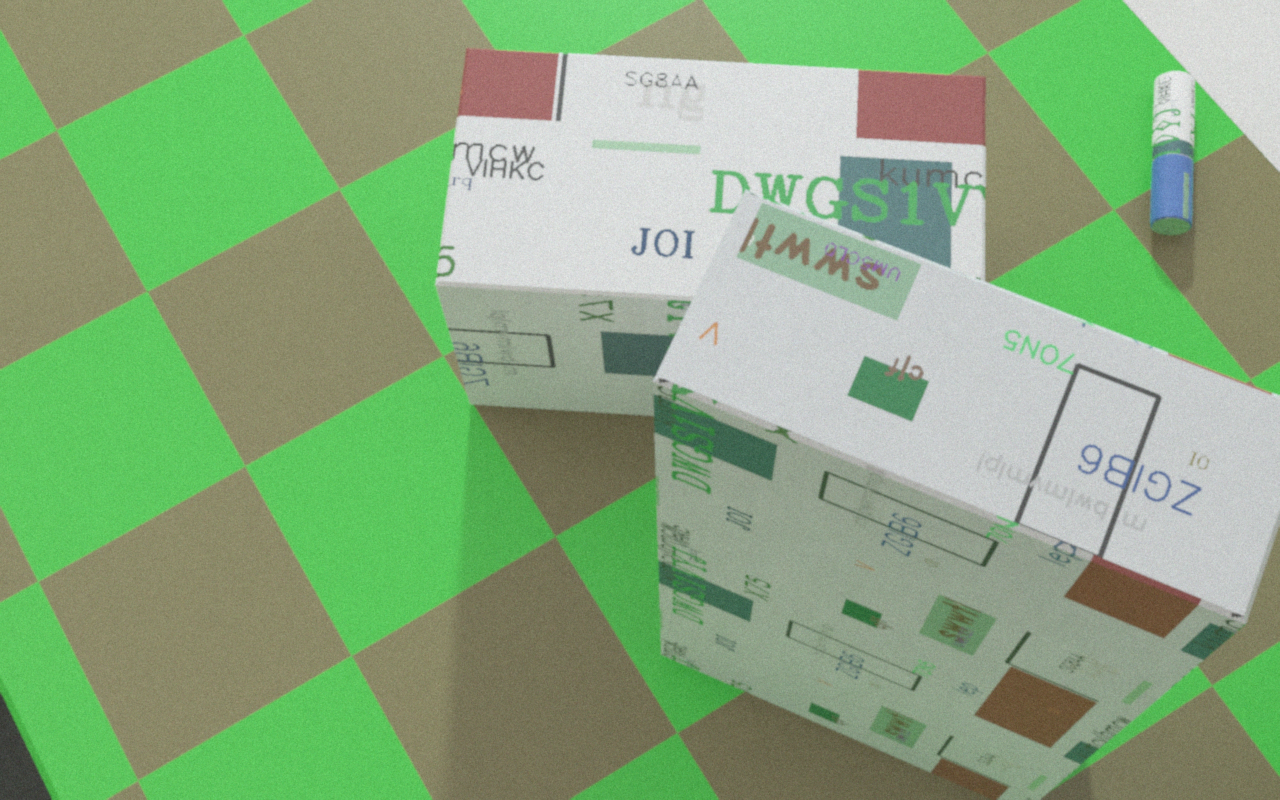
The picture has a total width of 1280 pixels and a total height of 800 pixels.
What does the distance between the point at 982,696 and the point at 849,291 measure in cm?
10.7

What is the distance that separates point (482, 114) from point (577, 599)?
0.119 metres

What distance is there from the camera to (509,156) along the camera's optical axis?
39.8 centimetres

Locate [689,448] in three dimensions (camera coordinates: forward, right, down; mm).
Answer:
(287, 8, 8)

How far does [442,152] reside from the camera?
0.481m

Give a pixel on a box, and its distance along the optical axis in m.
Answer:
[654, 191], 0.394 m

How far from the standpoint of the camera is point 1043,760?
0.364 meters

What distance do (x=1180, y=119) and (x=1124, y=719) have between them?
0.208m

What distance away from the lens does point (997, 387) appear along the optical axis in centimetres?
26.5

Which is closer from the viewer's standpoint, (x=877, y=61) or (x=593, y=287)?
(x=593, y=287)

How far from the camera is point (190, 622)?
434 mm

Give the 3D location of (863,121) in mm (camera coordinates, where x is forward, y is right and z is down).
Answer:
(400, 50, -62)

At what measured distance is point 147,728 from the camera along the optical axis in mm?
425

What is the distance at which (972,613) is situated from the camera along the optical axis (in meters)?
0.300

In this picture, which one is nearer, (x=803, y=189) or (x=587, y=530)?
(x=803, y=189)

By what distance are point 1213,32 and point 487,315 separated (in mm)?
227

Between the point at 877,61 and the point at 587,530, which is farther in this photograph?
the point at 877,61

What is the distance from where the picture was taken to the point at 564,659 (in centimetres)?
42.9
